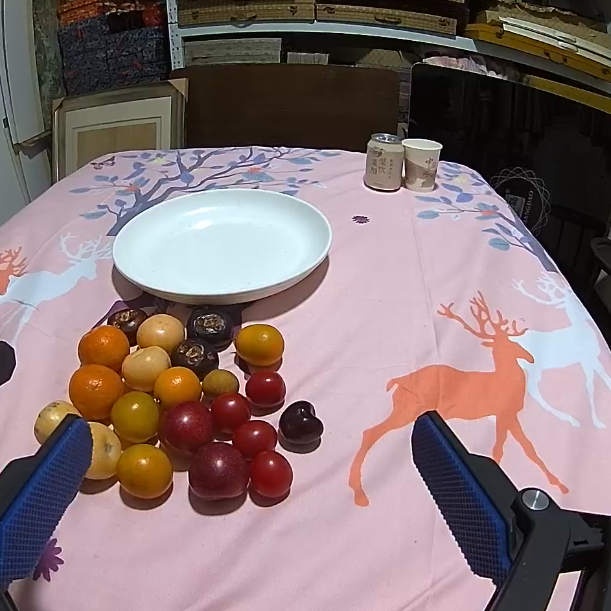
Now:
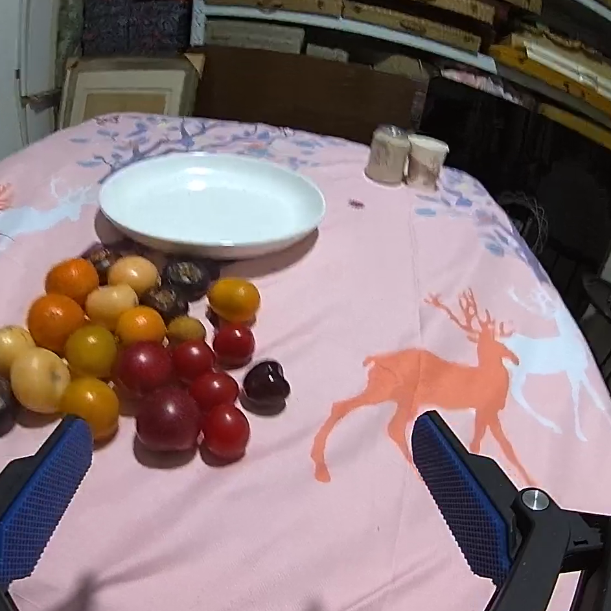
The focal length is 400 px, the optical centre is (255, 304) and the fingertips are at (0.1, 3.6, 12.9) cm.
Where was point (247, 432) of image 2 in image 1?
[289, 474]
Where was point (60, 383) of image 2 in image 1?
[113, 451]
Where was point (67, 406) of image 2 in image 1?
[123, 472]
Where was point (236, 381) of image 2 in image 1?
[272, 426]
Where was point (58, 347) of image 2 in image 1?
[103, 417]
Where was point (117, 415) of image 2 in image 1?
[171, 474]
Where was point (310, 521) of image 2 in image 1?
[354, 543]
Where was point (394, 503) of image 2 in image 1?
[427, 517]
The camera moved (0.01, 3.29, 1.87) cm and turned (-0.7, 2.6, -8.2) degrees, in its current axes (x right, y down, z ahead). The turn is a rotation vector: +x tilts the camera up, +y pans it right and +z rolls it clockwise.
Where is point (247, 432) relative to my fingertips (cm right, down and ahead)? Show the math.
Same point in image 1: (289, 474)
Lens distortion: too large to triangulate
Depth by eye ≈ 22.1 cm
Right of the camera ≈ -0.5 cm
Down from the camera ≈ 7.3 cm
Offset = (right, down, depth) - fingertips = (-0.5, 7.3, 22.1) - (0.1, 3.6, 12.9) = (-0.6, 3.7, 9.2) cm
Between the fingers? no
